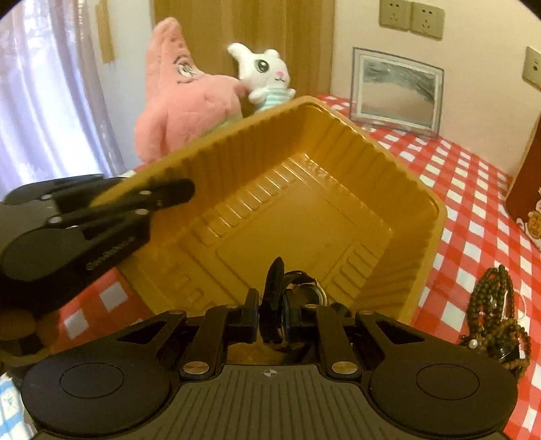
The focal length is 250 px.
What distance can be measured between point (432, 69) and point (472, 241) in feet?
1.301

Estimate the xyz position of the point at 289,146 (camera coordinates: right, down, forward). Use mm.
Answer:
(23, -101, 281)

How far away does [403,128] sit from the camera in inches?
18.21

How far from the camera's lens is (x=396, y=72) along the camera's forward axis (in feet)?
1.317

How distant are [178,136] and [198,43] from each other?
8.03 inches

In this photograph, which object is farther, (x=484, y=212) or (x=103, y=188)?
(x=484, y=212)

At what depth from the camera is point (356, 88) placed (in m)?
0.439

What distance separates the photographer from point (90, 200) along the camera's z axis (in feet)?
0.432

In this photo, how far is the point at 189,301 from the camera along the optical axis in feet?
0.603

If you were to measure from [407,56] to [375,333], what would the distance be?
0.660 metres

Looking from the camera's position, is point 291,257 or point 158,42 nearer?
point 291,257

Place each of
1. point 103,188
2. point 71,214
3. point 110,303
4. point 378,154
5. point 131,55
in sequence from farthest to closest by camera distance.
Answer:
point 131,55, point 378,154, point 110,303, point 103,188, point 71,214

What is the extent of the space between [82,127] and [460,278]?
1.326m

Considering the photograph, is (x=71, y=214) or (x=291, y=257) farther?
(x=291, y=257)

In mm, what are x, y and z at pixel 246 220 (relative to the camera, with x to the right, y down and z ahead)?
(-22, -13, 236)

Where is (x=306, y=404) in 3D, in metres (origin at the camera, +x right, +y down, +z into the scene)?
(0.008, 0.036, 0.044)

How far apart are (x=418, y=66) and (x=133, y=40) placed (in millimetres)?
638

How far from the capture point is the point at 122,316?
199 mm

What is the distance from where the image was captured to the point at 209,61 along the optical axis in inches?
14.65

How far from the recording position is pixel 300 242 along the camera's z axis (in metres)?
0.239

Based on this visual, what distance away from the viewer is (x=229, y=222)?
23.1cm

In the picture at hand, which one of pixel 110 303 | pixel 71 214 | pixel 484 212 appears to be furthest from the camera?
pixel 484 212

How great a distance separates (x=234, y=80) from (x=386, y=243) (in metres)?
0.346
